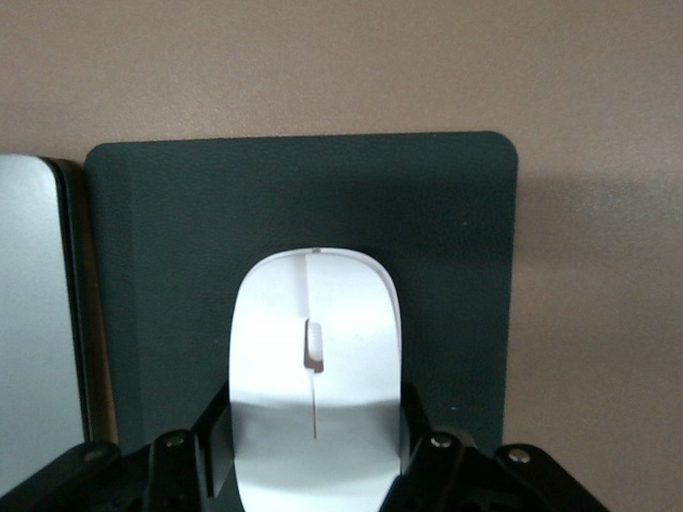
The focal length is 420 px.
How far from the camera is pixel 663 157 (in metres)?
0.15

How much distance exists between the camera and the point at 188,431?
0.395 ft

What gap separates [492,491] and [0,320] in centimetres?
18.0

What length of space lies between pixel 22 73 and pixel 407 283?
16.4 centimetres

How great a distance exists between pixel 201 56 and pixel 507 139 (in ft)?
0.38

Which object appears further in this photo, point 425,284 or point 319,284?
point 425,284

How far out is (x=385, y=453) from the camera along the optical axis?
0.14m

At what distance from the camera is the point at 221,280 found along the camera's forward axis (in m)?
0.16

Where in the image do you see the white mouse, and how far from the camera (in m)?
(316, 352), 0.134 m

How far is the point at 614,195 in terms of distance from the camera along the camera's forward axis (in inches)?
5.86

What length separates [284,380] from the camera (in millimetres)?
135

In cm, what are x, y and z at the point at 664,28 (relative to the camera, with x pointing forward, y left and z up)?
(13.9, -10.8, 7.8)

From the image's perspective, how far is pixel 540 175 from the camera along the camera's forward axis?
149 mm

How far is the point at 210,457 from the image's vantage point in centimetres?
12.0

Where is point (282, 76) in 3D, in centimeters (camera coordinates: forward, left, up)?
(14.8, 2.3, 6.6)

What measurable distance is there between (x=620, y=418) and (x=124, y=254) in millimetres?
207

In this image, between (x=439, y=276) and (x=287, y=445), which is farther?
(x=439, y=276)
